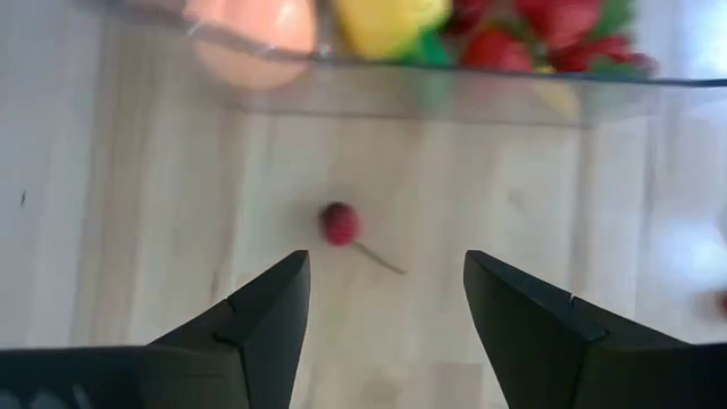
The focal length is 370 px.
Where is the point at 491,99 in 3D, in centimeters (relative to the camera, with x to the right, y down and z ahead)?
(7.0, -5.6, 19.9)

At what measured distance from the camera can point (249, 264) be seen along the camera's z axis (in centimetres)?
18.2

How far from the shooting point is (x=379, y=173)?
0.191m

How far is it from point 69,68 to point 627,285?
31.2 cm

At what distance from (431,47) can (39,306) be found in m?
0.216

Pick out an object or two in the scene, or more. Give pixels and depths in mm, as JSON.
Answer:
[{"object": "small red cherry", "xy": [339, 223], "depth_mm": 171}]

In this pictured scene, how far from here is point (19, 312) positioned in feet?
0.557

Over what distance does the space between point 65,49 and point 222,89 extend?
76 millimetres

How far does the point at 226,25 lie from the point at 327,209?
0.085 metres

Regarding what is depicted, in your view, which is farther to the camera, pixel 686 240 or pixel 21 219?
pixel 686 240

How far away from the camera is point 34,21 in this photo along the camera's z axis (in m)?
0.176

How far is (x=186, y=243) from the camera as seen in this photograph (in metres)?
0.179

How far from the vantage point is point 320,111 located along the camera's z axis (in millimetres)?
189

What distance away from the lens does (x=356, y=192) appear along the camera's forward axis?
190mm

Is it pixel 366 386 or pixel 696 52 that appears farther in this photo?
pixel 696 52

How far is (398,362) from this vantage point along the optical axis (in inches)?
7.43

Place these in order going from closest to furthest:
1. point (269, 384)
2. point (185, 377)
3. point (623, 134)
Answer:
point (185, 377)
point (269, 384)
point (623, 134)

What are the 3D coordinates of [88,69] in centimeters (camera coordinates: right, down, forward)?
(-13.3, -6.4, 17.7)
